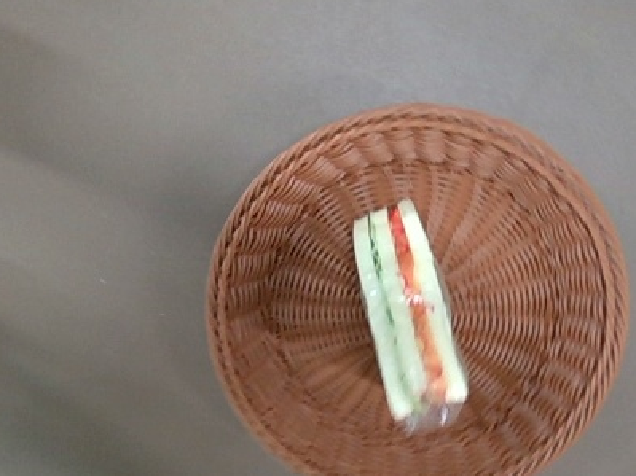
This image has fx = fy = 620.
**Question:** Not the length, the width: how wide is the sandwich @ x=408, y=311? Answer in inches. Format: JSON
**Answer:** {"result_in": 2.0}

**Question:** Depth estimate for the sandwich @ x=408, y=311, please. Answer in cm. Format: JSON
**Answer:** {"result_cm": 39.3}

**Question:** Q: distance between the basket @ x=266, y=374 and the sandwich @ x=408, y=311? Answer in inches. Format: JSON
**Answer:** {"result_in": 5.5}

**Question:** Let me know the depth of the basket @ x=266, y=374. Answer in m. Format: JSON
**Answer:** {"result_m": 0.476}

